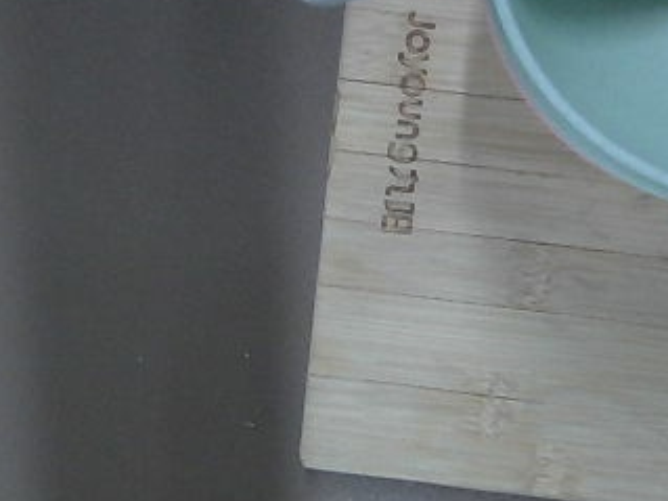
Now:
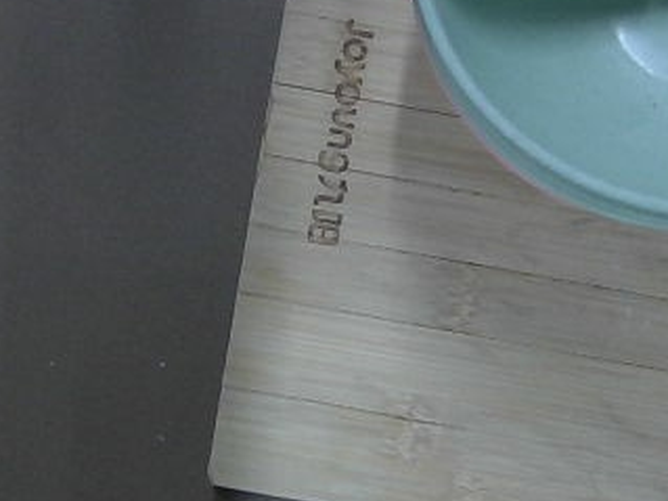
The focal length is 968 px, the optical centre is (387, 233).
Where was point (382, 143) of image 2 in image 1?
[449, 131]
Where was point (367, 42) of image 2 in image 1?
[430, 33]
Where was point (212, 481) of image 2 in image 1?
[304, 464]
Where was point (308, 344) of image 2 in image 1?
[388, 330]
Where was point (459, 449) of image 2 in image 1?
[540, 422]
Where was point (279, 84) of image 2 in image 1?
[345, 80]
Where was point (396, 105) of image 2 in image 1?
[461, 93]
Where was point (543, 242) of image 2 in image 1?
[613, 218]
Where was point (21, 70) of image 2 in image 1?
[93, 81]
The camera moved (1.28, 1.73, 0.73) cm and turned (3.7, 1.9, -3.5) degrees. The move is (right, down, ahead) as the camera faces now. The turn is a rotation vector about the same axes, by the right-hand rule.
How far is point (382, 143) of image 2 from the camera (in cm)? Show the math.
Match in image 1: (449, 131)
Lens distortion: small
Corrected for the turn = (449, 131) rotated by (-3.7, -1.9, 3.5) degrees = (421, 197)
Parallax in y = 197 − 143 = 54 px
Pixels from centre = 197 − 233 = -36 px
Depth = (focal length × move down − pixels from centre × move ahead) ÷ parallax = (968 × 1.73 − (-36) × 0.73) ÷ 54 = (1674.64 − (-26.28)) ÷ 54 = 1700.92 ÷ 54 = 31.5 cm
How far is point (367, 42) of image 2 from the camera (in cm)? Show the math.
Match in image 1: (430, 33)
Lens distortion: small
Corrected for the turn = (430, 33) rotated by (-3.7, -1.9, 3.5) degrees = (408, 100)
Parallax in y = 100 − 42 = 58 px
Pixels from centre = 100 − 233 = -133 px
Depth = (focal length × move down − pixels from centre × move ahead) ÷ parallax = (968 × 1.73 − (-133) × 0.73) ÷ 58 = (1674.64 − (-97.09)) ÷ 58 = 1771.73 ÷ 58 = 30.5 cm
